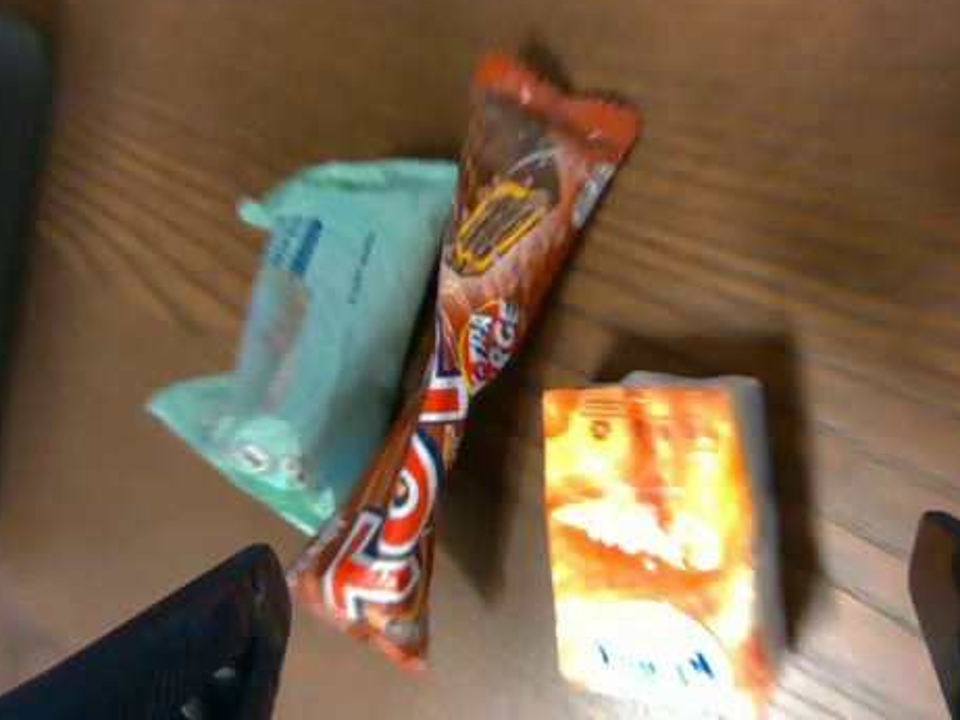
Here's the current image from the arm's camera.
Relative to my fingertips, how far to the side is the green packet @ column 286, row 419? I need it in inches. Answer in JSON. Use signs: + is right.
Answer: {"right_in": -3.3}
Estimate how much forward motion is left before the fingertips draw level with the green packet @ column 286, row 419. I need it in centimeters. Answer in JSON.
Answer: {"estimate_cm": 9.5}
